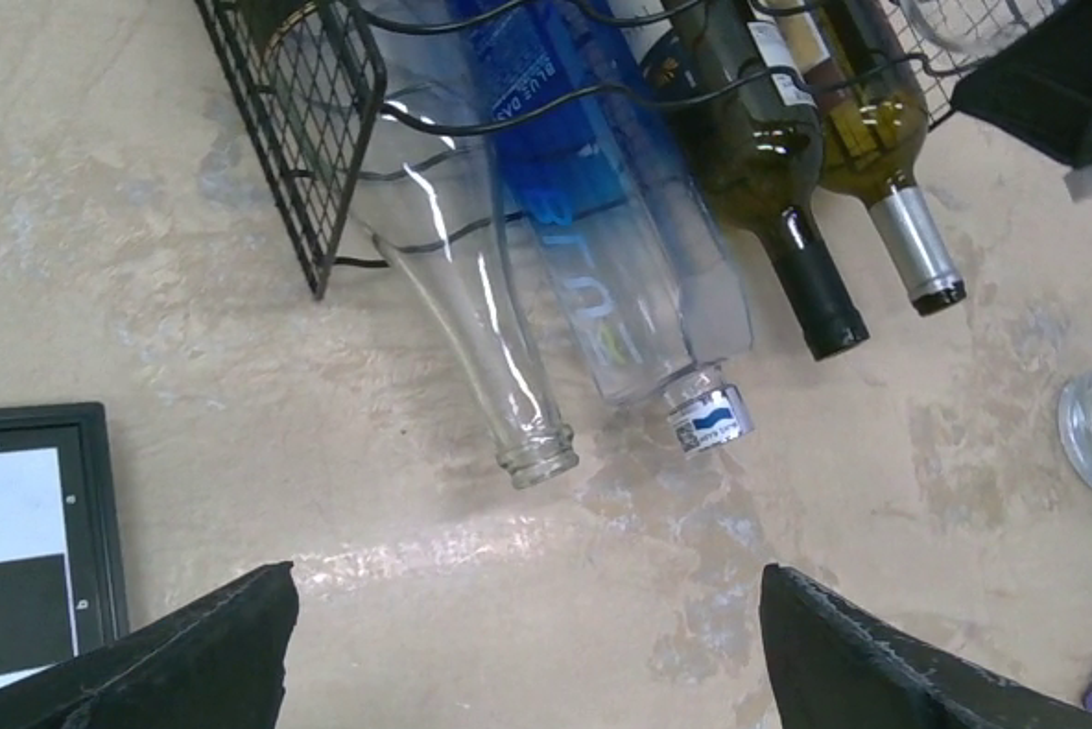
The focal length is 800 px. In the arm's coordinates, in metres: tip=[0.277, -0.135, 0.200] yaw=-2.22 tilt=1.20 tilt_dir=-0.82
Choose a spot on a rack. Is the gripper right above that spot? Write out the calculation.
Rack: at (310, 93)
Where the gripper would land: (346, 649)
Offset right in the image ≈ -0.045 m
Offset up in the image ≈ 0.174 m
Image right, in the arm's axes = (cos(yaw), sin(yaw)) = (cos(-2.22), sin(-2.22)) = (-0.605, -0.797)
Image up, in the arm's axes = (-sin(yaw), cos(yaw)) = (0.797, -0.605)
Move = offset right × image right + offset up × image up = -0.045 × (-0.605, -0.797) + 0.174 × (0.797, -0.605) = (0.166, -0.069) m
Goal = tip + move = (0.277, -0.135) + (0.166, -0.069) = (0.443, -0.204) m
Distance to move = √(0.166² + (-0.069)²) = 0.180 m
Lined up (within 0.02 m)? 0.180 ≥ 0.02, so no
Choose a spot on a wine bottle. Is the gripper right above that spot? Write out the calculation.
Wine bottle: at (749, 137)
Where the gripper would land: (346, 649)
Offset right in the image ≈ 0.156 m
Offset up in the image ≈ 0.241 m
Image right, in the arm's axes = (cos(yaw), sin(yaw)) = (cos(-2.22), sin(-2.22)) = (-0.605, -0.797)
Image up, in the arm's axes = (-sin(yaw), cos(yaw)) = (0.797, -0.605)
Move = offset right × image right + offset up × image up = 0.156 × (-0.605, -0.797) + 0.241 × (0.797, -0.605) = (0.098, -0.270) m
Goal = tip + move = (0.277, -0.135) + (0.098, -0.270) = (0.375, -0.405) m
Distance to move = √(0.098² + (-0.270)²) = 0.287 m
Lined up (within 0.02 m)? 0.287 ≥ 0.02, so no
